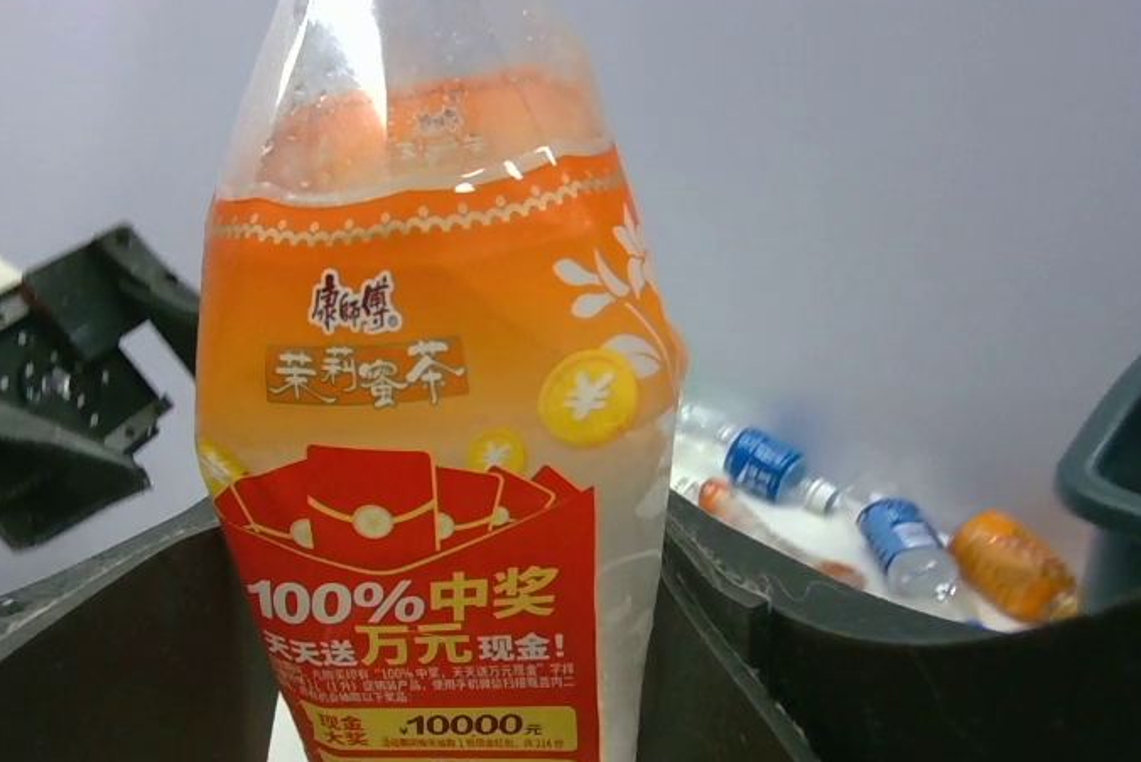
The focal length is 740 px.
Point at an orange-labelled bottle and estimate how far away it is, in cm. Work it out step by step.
Position in the image: (1013, 568)
Edge pixels: (991, 600), (1043, 542)
Apparent span = sqrt((1043 - 991)^2 + (600 - 542)^2) = 78 px
True span ≈ 6.5 cm
Depth = focal length * true span / apparent span = 740 * 6.5 / 78 = 61.7 cm
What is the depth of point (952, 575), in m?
0.626
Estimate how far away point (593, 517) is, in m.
0.080
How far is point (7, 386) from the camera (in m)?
0.329
